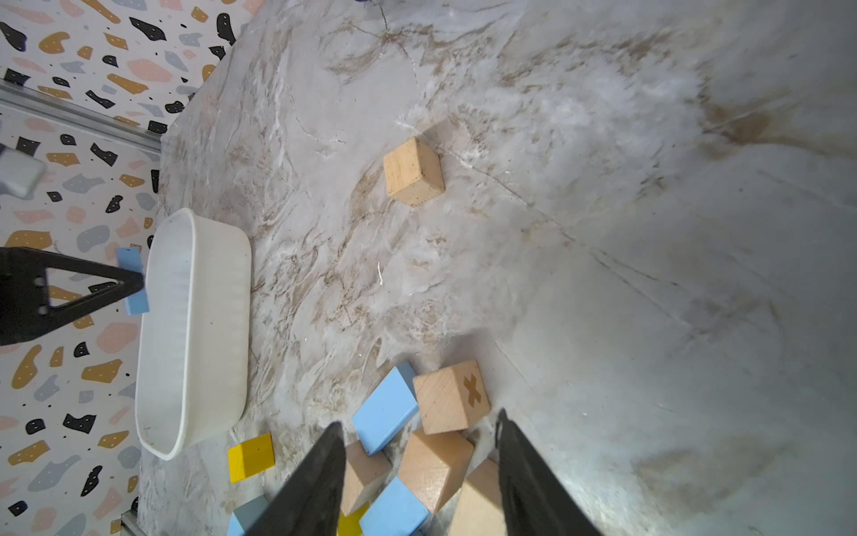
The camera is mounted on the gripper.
Seen from the camera, in which direction would pushing the yellow cube @ 251,454 sideways never bring it nearer to the short blue block @ 388,408: right or left? Left
Pushing the yellow cube @ 251,454 in a straight line until it touches the tan wood block @ 412,162: which way does the yellow cube @ 251,454 travel in the camera's view, right or left? Right
If both were the same real size, which would look smaller in the photo: the yellow cube @ 251,454 or the tan wood block @ 412,162? The yellow cube
